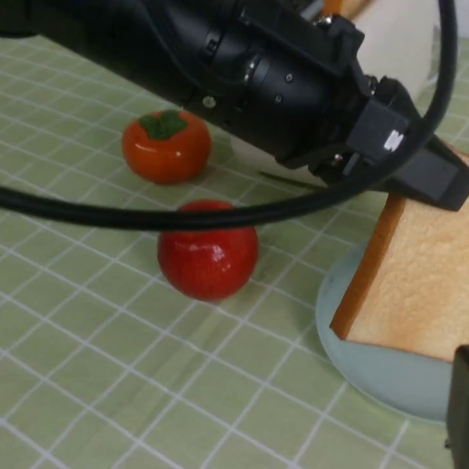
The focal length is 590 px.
- true width of the orange persimmon: 3.5 inches.
- depth reading for the plate: 16.0 inches.
- distance from camera to the orange persimmon: 22.5 inches.
